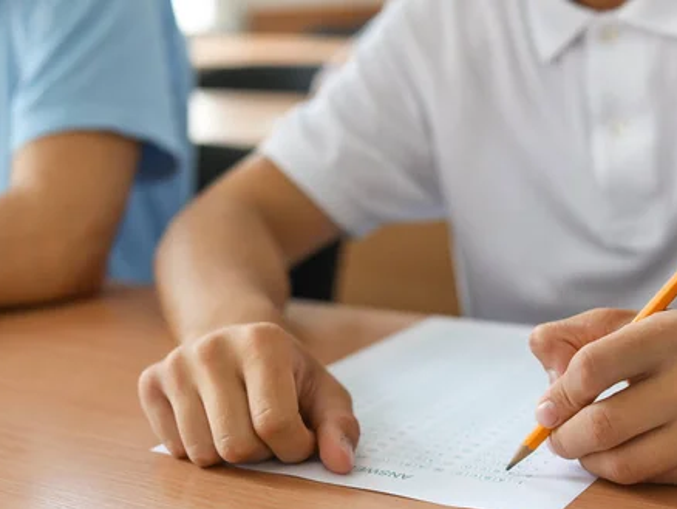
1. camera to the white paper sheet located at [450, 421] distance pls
About 87.2 cm.
